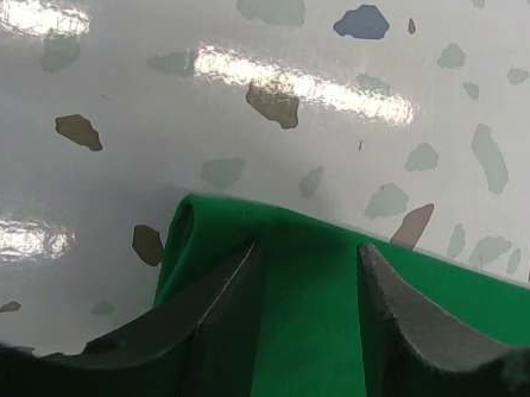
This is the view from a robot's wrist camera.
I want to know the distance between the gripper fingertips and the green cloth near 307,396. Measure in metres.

Approximately 0.060 m

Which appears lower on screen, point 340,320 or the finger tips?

Point 340,320

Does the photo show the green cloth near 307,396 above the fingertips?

No

